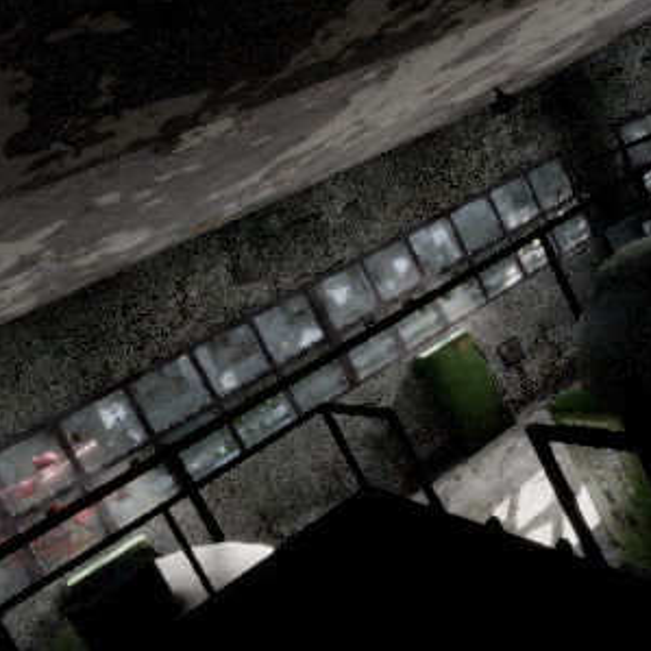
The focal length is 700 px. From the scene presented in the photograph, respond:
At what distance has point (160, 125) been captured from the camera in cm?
448

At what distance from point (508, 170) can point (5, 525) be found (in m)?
12.9

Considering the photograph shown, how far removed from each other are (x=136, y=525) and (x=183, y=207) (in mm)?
5029

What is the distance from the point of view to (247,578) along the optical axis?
4.96 meters

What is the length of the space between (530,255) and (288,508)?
26127mm

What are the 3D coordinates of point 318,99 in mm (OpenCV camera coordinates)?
(-40, -1961, 5987)

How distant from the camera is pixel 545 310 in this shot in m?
17.0

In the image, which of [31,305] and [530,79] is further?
[530,79]

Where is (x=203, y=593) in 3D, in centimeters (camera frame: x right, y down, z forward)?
(-96, 219, 602)

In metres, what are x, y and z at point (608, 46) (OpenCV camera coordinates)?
(6.87, -6.77, 15.85)

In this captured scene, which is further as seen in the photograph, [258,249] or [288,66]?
[258,249]

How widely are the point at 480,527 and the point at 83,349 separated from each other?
10746mm

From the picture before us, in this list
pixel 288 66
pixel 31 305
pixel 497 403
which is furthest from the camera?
pixel 497 403

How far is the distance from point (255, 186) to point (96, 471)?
20.7ft

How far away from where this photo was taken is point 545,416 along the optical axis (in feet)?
50.1

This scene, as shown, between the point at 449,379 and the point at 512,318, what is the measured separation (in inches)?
102

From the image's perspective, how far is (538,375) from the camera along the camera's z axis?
16.8 m

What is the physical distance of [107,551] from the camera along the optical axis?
43.4 feet

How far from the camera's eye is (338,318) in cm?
4049

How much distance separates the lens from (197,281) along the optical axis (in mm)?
14045

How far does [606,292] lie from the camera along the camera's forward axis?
908 cm

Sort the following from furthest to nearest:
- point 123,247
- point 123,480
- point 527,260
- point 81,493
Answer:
1. point 527,260
2. point 81,493
3. point 123,247
4. point 123,480

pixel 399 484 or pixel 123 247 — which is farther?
pixel 399 484
